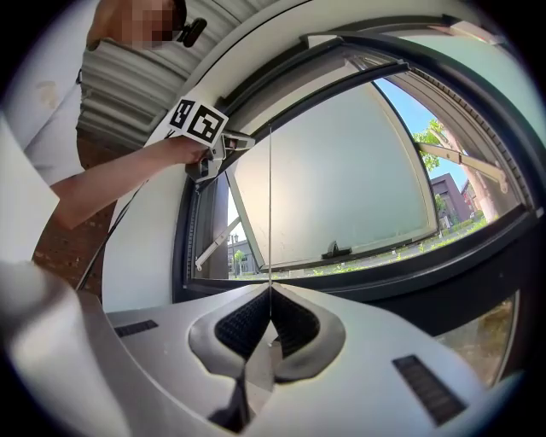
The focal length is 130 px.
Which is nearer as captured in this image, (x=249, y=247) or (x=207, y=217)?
(x=207, y=217)

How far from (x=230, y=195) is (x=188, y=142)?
489 millimetres

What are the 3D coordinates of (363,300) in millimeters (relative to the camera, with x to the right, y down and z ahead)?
(95, 85, 106)

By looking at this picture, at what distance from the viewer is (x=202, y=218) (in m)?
0.487

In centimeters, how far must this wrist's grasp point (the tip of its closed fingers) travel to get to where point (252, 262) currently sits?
58.5

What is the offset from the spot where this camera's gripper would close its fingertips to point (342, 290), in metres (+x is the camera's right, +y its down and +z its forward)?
(0.084, 0.026, 0.015)

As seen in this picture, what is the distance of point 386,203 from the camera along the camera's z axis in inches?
14.59

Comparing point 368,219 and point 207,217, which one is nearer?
point 368,219

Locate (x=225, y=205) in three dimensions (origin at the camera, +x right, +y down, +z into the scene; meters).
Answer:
(-0.247, -0.075, 0.655)

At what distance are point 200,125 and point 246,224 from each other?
52.7 centimetres

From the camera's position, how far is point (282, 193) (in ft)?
1.842

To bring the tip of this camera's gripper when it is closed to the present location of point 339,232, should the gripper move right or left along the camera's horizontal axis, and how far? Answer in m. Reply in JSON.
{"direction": "right", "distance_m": 0.270}

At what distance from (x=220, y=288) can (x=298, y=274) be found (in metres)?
0.406

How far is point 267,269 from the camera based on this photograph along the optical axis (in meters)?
0.631

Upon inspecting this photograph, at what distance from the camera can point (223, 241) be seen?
55.7 centimetres

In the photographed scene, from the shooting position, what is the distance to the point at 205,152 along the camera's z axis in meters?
0.235

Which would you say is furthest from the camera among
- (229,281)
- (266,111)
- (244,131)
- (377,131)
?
(244,131)

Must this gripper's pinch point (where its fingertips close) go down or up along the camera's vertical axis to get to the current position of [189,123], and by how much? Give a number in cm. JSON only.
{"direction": "up", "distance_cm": 20.7}

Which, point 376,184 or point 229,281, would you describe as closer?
point 229,281

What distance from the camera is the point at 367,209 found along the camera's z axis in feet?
1.341

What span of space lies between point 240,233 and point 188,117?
0.556m

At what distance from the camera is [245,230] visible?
65.5 centimetres

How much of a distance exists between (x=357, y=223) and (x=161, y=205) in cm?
76.1

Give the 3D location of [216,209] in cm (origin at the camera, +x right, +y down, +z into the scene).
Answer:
(-27.0, -4.8, 58.9)

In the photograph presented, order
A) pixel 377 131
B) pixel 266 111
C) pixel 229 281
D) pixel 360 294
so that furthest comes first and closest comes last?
pixel 266 111 → pixel 377 131 → pixel 229 281 → pixel 360 294

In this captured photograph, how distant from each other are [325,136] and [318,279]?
0.516 meters

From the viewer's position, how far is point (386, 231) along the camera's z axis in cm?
38.3
